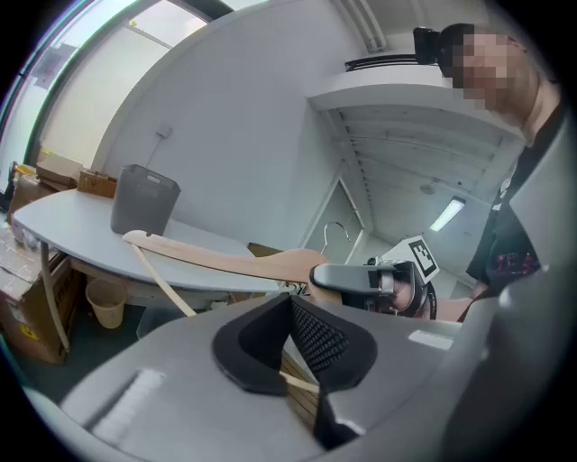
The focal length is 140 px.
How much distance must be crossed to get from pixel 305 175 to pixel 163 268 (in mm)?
1657

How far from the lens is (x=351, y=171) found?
7.443 feet

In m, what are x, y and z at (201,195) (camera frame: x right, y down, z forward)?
(-0.685, -0.268, 0.960)

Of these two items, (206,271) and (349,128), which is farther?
(349,128)

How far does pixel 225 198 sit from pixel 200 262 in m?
1.10

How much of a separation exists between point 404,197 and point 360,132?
172.3 centimetres

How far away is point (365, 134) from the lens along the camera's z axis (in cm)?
159.2

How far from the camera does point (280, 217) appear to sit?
5.379 ft

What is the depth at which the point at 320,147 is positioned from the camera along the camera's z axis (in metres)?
1.63

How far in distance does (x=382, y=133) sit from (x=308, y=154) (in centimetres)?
109.7

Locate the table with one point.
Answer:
[63, 217]

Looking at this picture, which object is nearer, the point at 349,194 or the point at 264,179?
the point at 264,179

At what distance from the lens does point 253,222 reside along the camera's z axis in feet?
4.62

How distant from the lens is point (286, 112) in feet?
3.68

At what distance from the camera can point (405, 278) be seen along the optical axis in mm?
138

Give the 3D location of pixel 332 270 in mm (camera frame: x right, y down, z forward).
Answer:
(52, 48, 152)

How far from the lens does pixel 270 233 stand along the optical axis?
1630 mm
